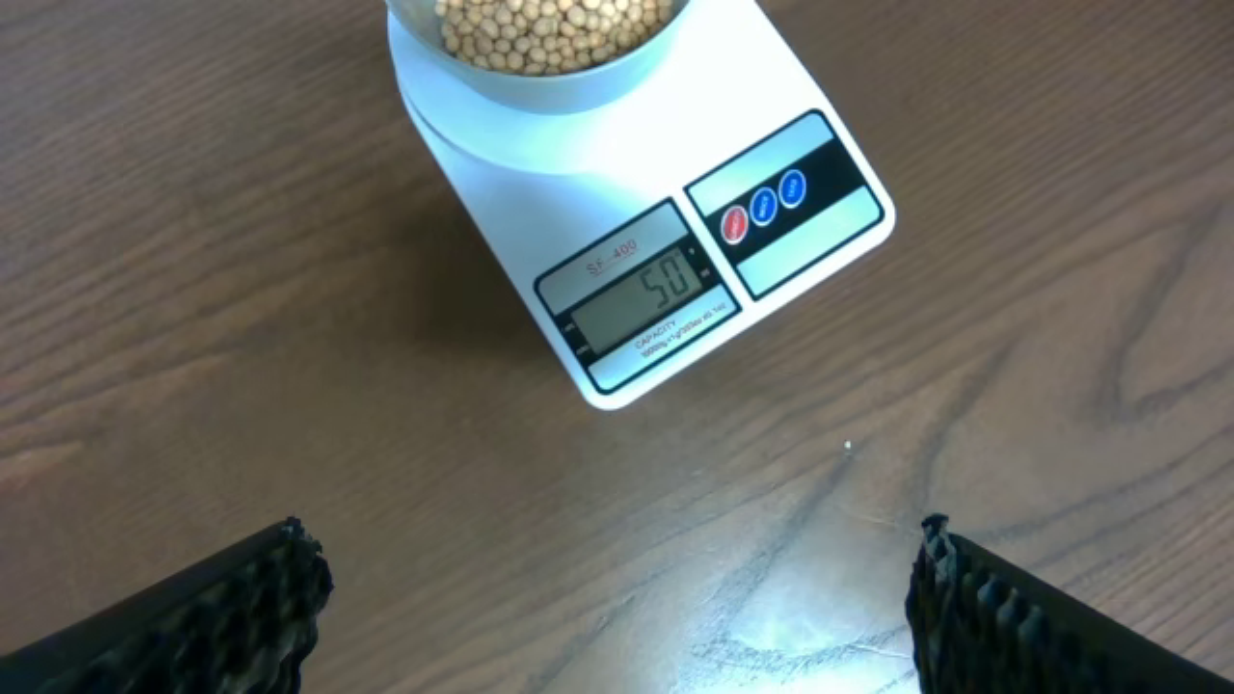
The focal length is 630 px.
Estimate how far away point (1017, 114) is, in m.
0.281
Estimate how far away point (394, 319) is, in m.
0.274
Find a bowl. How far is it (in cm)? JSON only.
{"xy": [571, 93], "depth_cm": 21.5}
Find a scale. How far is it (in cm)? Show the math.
Location: (670, 205)
Opposite edges: (480, 228), (781, 41)
Size in the image = sqrt((781 - 480)^2 + (228 - 41)^2) = 354 px
Physical size: about 15.0 cm
Distance = focal length * physical size / size in the image = 630 * 15.0 / 354 = 26.7 cm
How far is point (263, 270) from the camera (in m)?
0.279
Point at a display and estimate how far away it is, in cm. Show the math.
Location: (662, 286)
Opposite edges: (582, 333), (691, 266)
Size in the image = sqrt((691 - 582)^2 + (333 - 266)^2) = 128 px
Physical size: about 5.2 cm
Distance = focal length * physical size / size in the image = 630 * 5.2 / 128 = 25.6 cm
